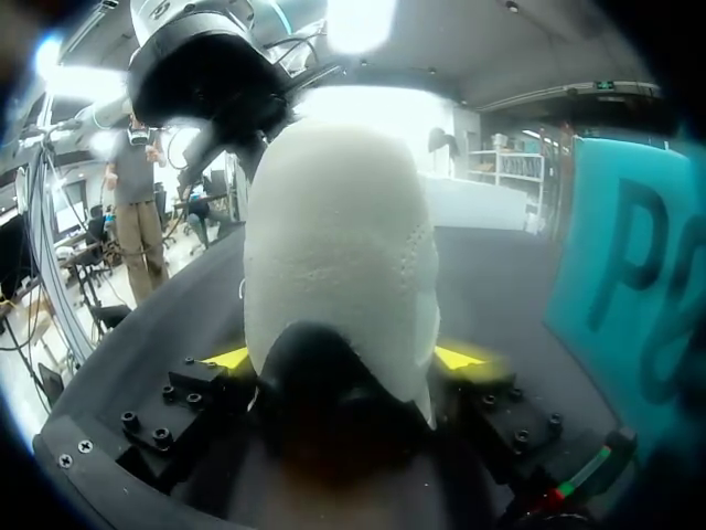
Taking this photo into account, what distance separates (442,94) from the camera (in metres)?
3.55

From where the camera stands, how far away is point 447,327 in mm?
158

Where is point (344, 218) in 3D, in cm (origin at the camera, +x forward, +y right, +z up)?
(6.2, 0.0, 1.3)

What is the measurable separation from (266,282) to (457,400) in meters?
0.07

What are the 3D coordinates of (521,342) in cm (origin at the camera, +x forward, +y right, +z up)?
(12.9, 13.0, -5.5)

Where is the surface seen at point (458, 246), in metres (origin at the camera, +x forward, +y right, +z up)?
(0.328, 0.173, 0.033)

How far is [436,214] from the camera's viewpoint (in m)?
0.44

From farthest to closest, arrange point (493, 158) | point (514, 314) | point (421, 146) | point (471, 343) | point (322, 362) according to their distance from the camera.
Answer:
point (421, 146)
point (493, 158)
point (514, 314)
point (471, 343)
point (322, 362)

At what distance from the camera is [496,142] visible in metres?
3.04

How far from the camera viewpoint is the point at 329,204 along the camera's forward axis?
0.204ft

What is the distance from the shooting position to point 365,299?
6.2 cm

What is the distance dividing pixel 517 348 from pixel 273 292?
0.16 metres

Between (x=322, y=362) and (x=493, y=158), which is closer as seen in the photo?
(x=322, y=362)

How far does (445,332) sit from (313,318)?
125 mm

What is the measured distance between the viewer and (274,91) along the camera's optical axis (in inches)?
4.18

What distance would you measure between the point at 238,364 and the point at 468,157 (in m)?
5.50

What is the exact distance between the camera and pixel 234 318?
6.76 inches

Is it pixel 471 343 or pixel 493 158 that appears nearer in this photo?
pixel 471 343

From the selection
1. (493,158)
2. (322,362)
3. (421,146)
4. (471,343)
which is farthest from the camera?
(421,146)

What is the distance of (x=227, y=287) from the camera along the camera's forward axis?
0.22 meters

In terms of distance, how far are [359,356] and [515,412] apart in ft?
0.18

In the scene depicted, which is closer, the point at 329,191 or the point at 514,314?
the point at 329,191

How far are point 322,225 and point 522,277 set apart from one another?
0.903 feet
